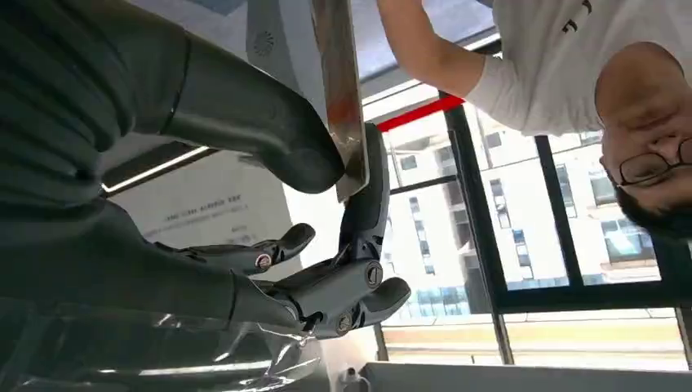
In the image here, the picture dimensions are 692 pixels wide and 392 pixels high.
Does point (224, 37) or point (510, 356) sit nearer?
point (224, 37)

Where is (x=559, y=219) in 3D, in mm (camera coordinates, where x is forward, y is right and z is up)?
(3125, 1897, -184)

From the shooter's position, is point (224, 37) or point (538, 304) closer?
point (224, 37)

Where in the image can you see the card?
(339, 91)

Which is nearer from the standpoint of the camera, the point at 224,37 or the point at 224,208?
the point at 224,37

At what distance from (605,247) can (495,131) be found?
1.36 meters

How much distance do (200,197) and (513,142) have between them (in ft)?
10.41

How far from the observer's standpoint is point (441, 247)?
12.635 ft

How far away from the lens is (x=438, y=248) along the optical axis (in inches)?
152.31

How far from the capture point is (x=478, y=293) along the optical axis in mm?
3677

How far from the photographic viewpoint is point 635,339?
3.05 meters

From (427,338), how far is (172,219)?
319.6cm

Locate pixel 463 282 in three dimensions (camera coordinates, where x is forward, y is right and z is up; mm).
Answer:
(3757, 1243, -900)

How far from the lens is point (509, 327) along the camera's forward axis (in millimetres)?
3552

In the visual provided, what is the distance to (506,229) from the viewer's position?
3.35m

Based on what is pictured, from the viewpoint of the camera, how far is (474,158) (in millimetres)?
3429

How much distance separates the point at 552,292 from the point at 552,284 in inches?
2.88

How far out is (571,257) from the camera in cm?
309.6
